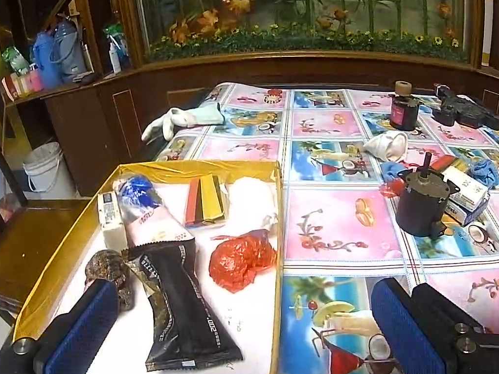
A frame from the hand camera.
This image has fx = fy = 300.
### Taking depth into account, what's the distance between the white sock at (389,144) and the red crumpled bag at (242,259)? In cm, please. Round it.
28 cm

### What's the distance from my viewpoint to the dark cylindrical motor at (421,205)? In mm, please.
279 mm

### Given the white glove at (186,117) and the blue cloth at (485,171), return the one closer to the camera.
the blue cloth

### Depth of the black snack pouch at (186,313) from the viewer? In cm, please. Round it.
22 cm

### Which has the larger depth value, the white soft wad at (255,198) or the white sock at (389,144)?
the white sock

